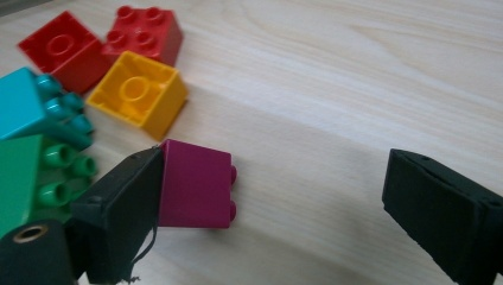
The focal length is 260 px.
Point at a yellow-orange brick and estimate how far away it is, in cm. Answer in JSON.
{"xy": [135, 92], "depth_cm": 12.3}
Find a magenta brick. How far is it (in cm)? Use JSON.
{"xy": [196, 184], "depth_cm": 9.0}
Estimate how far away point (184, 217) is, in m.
0.086
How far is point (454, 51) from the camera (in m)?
0.140
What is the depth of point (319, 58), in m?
0.144
